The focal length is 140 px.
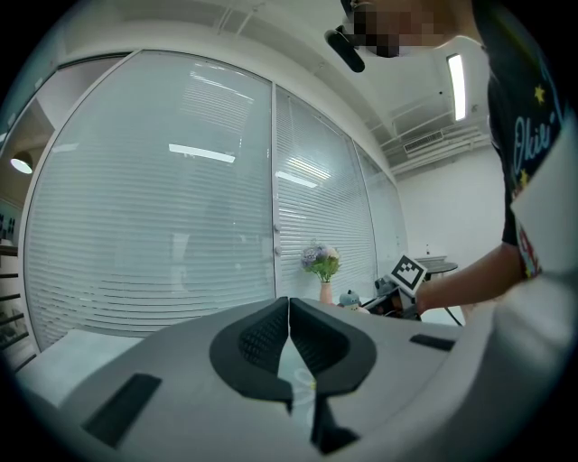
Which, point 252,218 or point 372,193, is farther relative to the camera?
point 372,193

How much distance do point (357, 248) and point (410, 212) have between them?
8.649ft

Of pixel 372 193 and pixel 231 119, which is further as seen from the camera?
pixel 372 193

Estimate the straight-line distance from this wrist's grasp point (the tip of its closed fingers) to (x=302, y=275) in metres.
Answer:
0.561

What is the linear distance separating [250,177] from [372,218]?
125.8 centimetres

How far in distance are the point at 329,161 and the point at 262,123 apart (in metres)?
0.577

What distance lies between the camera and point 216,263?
0.438 metres

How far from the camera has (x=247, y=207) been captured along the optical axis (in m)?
0.543

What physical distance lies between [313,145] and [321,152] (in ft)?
0.250

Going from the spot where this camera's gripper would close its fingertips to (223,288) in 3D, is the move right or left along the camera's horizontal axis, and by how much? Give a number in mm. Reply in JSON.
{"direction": "left", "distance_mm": 236}

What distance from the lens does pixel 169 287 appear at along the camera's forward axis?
330 millimetres

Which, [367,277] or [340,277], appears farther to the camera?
[367,277]

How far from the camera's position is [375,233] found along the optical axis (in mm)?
1256

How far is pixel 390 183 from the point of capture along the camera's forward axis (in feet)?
7.437

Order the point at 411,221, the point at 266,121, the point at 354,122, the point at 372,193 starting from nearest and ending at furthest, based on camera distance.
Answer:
the point at 266,121 → the point at 372,193 → the point at 354,122 → the point at 411,221

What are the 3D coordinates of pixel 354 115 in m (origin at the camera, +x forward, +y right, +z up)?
(1.877, 1.197, 2.090)

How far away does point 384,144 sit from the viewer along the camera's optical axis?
2411 millimetres

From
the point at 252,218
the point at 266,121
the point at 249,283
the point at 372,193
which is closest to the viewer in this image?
the point at 249,283

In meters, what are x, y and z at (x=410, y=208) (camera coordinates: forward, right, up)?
(2.405, 2.711, 0.477)

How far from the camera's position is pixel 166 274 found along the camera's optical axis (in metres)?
0.334

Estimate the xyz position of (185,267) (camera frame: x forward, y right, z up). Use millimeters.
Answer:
(375, -334, -122)

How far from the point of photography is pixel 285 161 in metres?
0.707

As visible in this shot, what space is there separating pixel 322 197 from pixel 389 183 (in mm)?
2347

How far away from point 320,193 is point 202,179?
648 mm

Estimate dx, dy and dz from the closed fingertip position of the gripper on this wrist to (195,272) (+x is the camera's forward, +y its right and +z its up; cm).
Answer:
(28.1, -31.5, -8.8)

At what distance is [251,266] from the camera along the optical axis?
0.510 meters

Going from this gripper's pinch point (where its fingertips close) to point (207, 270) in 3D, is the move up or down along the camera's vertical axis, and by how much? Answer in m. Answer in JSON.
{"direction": "down", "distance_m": 0.083}
